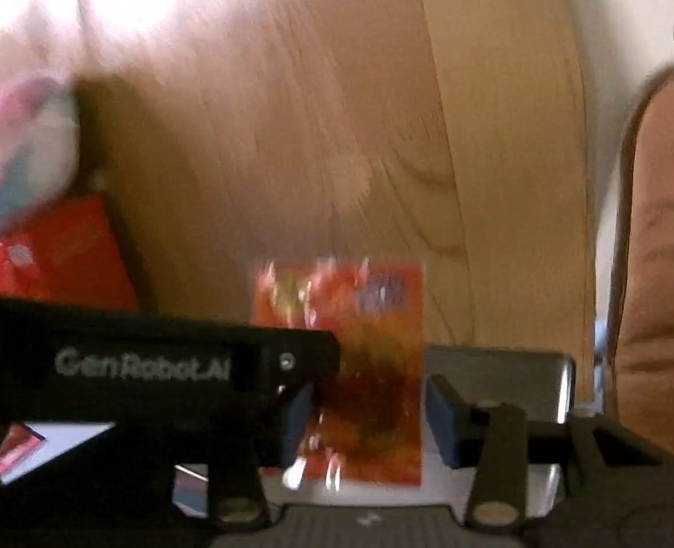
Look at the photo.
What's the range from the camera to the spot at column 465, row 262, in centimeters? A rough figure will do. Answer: 31 cm
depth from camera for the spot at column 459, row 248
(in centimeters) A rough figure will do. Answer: 30 cm
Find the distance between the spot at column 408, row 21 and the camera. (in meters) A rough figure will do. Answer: 0.23 m
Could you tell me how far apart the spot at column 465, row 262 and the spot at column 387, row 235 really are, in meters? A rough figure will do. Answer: 0.06 m
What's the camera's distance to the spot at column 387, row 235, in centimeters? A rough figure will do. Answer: 31 cm
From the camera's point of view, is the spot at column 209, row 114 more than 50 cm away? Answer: no
